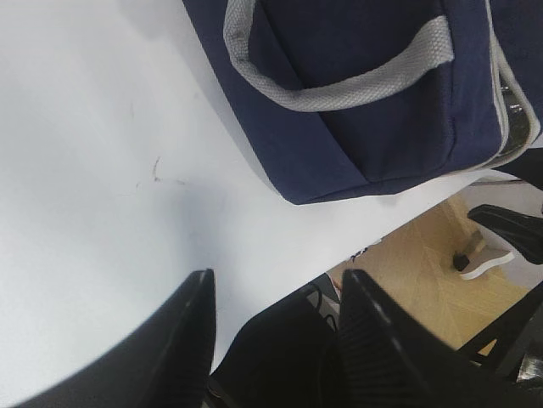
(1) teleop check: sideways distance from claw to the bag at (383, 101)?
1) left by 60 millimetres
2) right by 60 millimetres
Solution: 2
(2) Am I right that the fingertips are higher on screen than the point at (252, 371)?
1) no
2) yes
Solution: 2
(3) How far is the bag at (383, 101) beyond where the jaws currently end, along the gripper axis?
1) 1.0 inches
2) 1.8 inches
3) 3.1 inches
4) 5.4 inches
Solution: 4
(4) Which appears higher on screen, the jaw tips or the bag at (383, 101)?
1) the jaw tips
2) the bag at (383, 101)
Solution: 2
